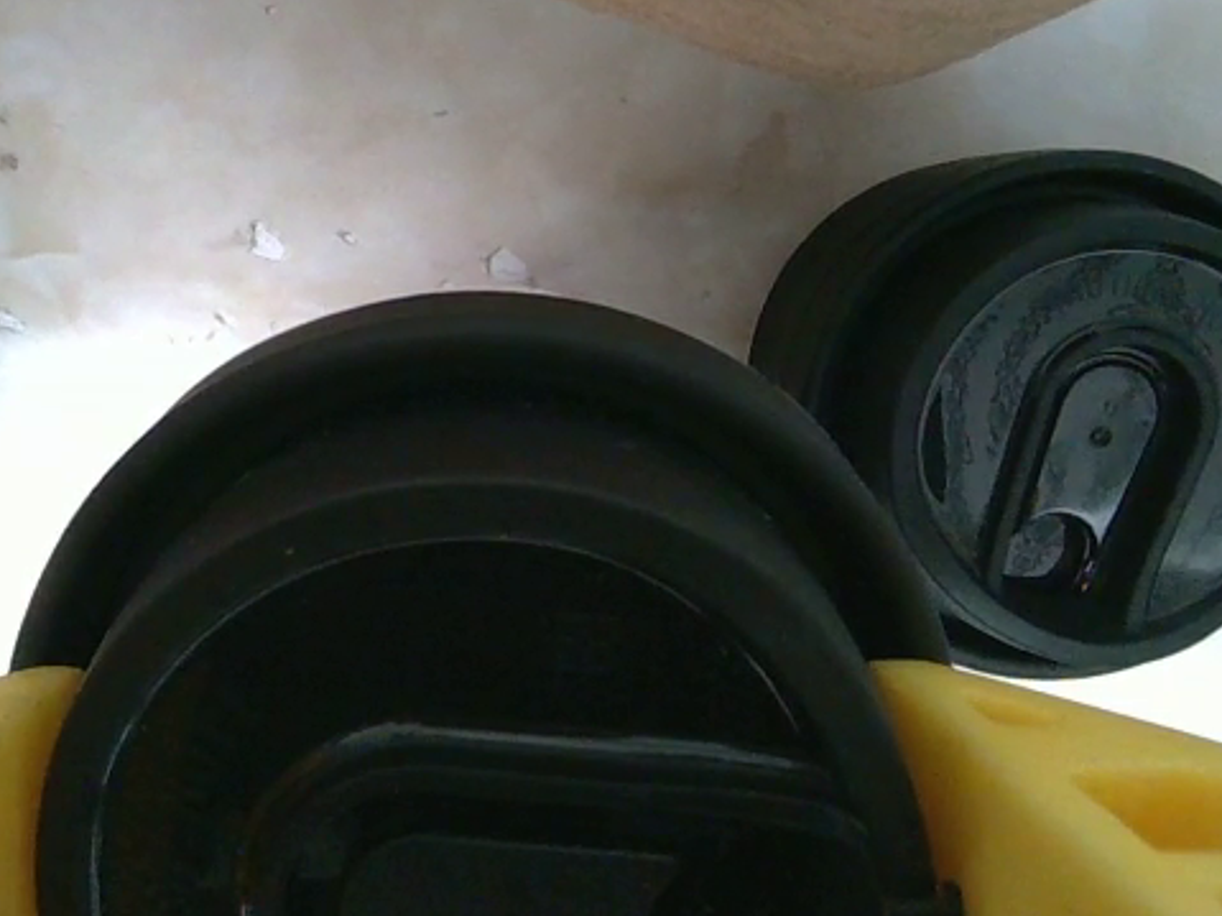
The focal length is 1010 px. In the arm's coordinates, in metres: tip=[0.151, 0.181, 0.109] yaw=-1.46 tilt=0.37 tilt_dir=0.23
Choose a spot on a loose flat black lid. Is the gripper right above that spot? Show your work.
Loose flat black lid: at (1085, 417)
Going straight down, the gripper lands at: (476, 714)
Offset right in the image ≈ 0.092 m
Offset up in the image ≈ 0.017 m
Image right, in the arm's axes = (cos(yaw), sin(yaw)) = (cos(-1.46), sin(-1.46)) = (0.111, -0.994)
Image up, in the arm's axes = (-sin(yaw), cos(yaw)) = (0.994, 0.111)
Move = offset right × image right + offset up × image up = 0.092 × (0.111, -0.994) + 0.017 × (0.994, 0.111) = (0.027, -0.090) m
Target = tip + move = (0.151, 0.181) + (0.027, -0.090) = (0.178, 0.091) m
Distance to move = √(0.027² + (-0.090)²) = 0.094 m
Lined up (within 0.02 m)? 0.094 ≥ 0.02, so no
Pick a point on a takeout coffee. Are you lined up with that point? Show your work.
Takeout coffee: at (470, 577)
Going straight down, the gripper lands at: (476, 714)
Offset right in the image ≈ 0.000 m
Offset up in the image ≈ 0.019 m
Image right, in the arm's axes = (cos(yaw), sin(yaw)) = (cos(-1.46), sin(-1.46)) = (0.111, -0.994)
Image up, in the arm's axes = (-sin(yaw), cos(yaw)) = (0.994, 0.111)
Move = offset right × image right + offset up × image up = 0.000 × (0.111, -0.994) + 0.019 × (0.994, 0.111) = (0.019, 0.002) m
Target = tip + move = (0.151, 0.181) + (0.019, 0.002) = (0.170, 0.183) m
Distance to move = √(0.019² + 0.002²) = 0.019 m
Lined up (within 0.02 m)? 0.019 < 0.02, so yes
